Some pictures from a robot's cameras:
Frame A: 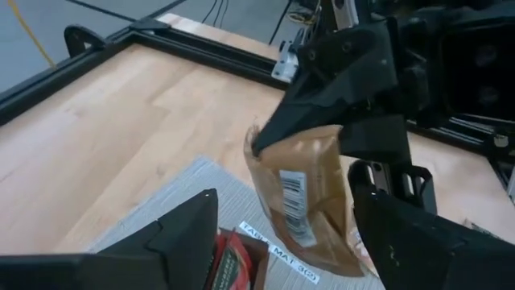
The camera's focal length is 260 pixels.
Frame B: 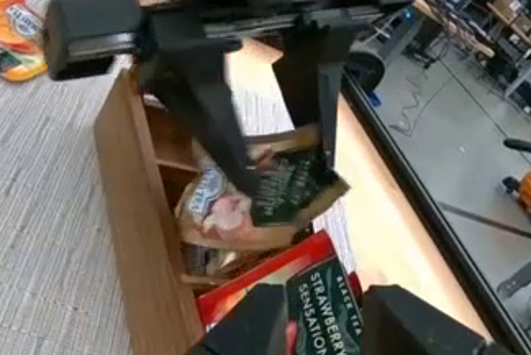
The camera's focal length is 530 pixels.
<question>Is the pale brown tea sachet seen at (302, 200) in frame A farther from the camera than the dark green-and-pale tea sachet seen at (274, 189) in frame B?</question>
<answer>no</answer>
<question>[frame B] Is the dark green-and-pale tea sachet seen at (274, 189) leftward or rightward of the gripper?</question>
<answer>left</answer>
